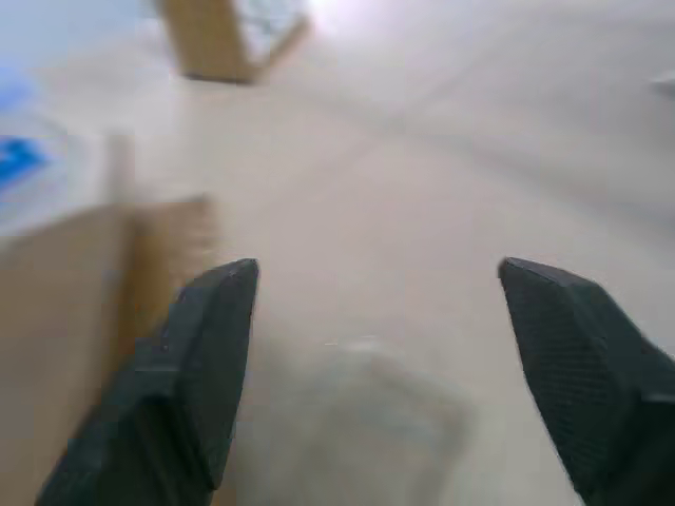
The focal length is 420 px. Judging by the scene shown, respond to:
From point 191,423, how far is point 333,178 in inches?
7.80

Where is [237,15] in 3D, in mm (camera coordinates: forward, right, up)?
(317, -77, 185)

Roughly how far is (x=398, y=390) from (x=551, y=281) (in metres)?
0.09

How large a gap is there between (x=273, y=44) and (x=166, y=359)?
1.202 ft

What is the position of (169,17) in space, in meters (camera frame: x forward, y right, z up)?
(0.341, -0.140, 0.197)

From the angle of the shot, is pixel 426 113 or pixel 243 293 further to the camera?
pixel 426 113

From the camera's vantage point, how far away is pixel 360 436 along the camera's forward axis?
0.475 feet

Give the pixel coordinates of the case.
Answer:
(359,412)

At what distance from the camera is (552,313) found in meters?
0.08

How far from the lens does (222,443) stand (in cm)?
7.1

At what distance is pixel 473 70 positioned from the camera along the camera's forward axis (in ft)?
1.03

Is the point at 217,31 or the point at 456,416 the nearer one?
the point at 456,416

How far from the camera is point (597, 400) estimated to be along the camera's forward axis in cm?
6.3

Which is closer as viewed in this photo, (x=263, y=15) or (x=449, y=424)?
(x=449, y=424)

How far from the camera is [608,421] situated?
60 millimetres

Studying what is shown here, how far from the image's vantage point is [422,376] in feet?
0.51

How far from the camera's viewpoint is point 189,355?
61 mm
